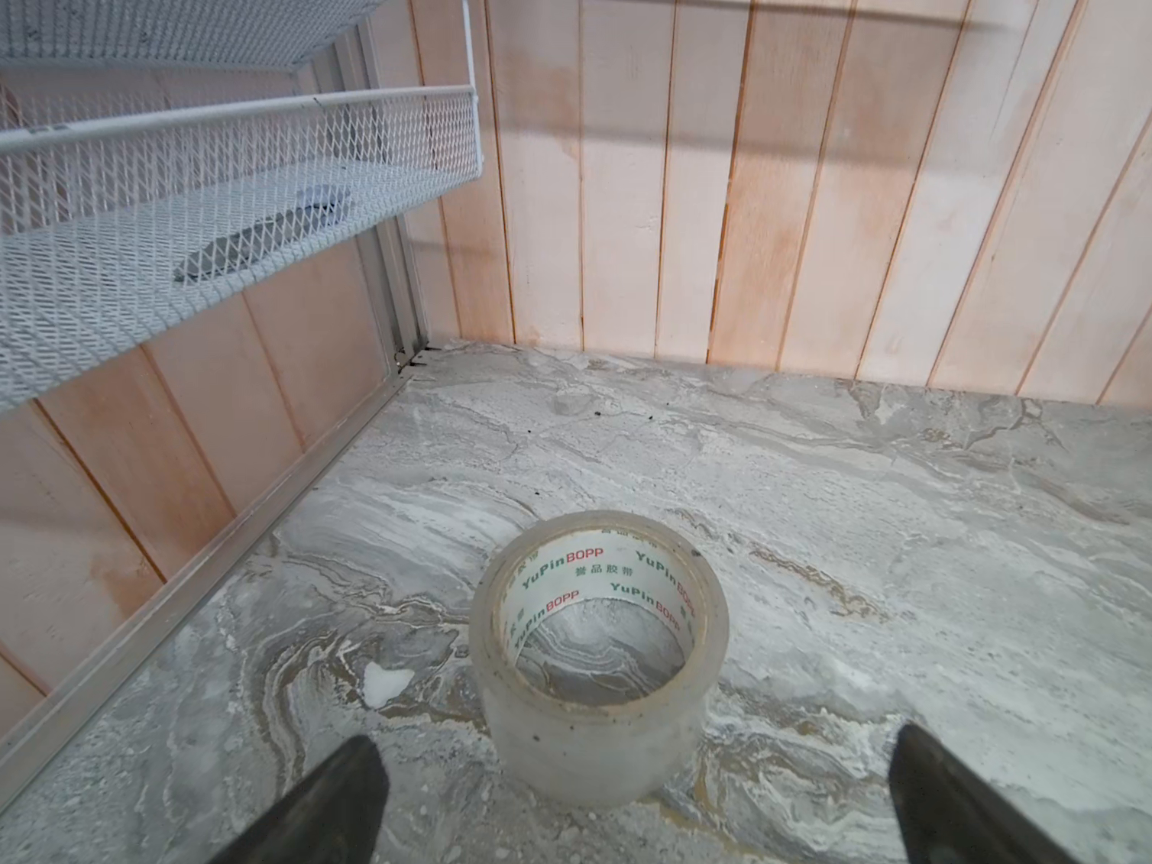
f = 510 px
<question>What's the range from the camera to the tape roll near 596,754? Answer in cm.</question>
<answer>15.9</answer>
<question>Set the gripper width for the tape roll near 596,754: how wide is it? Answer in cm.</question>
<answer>8.7</answer>
